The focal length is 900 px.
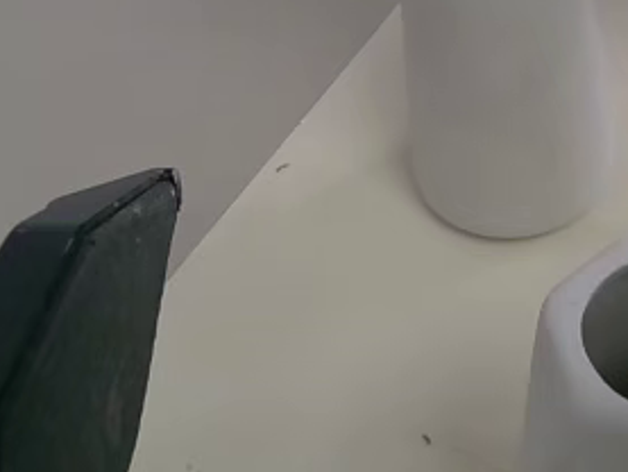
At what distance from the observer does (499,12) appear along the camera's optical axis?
0.261 m

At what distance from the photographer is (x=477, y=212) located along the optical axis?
1.070 feet

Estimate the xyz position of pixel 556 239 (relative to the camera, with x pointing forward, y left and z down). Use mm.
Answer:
(333, -91, 1)

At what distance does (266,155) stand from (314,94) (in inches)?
1.66

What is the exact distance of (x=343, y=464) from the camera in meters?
0.297

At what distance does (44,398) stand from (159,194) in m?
0.033

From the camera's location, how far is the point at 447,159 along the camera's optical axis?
0.318m

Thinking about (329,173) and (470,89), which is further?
(329,173)

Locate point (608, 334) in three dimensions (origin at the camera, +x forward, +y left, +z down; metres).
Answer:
(0.158, -0.052, 0.018)

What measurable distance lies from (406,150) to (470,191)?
6.5 cm

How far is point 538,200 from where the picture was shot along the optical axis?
31.7 centimetres

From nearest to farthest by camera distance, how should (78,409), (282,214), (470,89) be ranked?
(78,409) → (470,89) → (282,214)

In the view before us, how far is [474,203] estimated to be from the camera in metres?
0.324

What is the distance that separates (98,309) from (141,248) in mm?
13

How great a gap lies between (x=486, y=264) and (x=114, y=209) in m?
0.263

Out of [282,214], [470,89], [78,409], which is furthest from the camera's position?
[282,214]

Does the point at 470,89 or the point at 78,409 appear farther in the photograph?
the point at 470,89

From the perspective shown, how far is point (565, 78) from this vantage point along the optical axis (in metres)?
0.283

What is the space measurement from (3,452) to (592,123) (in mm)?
274

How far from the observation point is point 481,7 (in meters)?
0.262

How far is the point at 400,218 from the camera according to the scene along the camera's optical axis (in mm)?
359

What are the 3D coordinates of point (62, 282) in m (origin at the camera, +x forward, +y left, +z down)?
(0.074, 0.020, 0.004)
